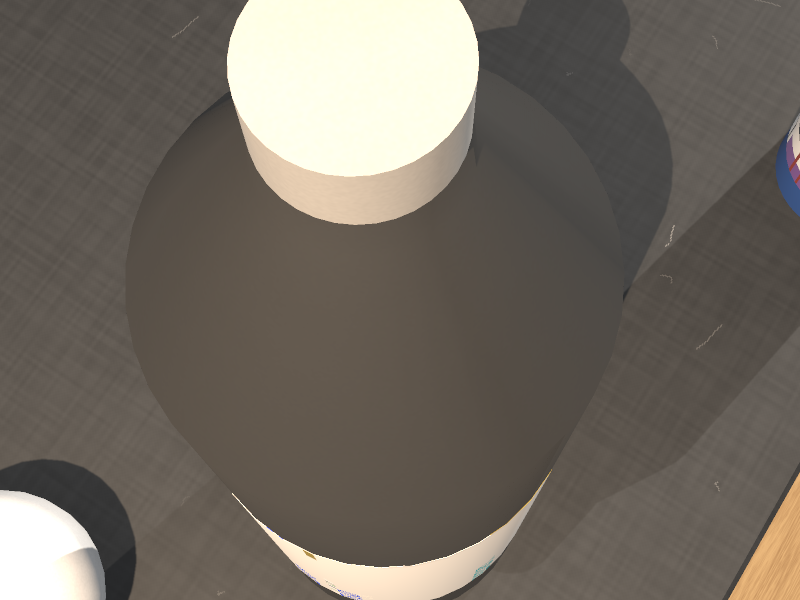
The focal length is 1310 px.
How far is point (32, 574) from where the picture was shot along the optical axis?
0.385m

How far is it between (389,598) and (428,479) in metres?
0.174

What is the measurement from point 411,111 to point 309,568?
0.219 metres

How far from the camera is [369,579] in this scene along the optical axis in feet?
1.059

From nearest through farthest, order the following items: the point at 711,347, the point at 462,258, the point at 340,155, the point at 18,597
the point at 340,155 → the point at 462,258 → the point at 18,597 → the point at 711,347

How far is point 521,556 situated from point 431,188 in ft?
0.989

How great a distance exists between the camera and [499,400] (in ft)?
0.673

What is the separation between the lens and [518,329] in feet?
0.653

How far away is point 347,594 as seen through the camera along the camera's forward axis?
390mm

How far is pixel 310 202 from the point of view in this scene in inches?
6.37

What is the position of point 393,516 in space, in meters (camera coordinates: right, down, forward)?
(-0.001, 0.036, 0.217)

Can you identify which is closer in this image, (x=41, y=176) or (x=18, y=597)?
(x=18, y=597)

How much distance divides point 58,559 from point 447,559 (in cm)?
14.9

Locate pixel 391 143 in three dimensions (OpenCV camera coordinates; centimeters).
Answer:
(-0.1, -1.8, 15.2)

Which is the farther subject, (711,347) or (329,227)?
(711,347)

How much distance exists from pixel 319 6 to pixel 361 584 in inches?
8.35

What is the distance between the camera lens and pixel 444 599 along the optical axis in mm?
422

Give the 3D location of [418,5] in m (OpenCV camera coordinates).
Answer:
(0.002, -0.035, 0.158)

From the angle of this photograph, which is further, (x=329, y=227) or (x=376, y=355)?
(x=376, y=355)

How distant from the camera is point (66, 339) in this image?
18.48 inches

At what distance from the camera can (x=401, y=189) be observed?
0.158 m

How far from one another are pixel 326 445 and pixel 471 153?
5.7cm

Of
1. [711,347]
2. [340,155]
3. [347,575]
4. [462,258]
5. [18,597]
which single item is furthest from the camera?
[711,347]
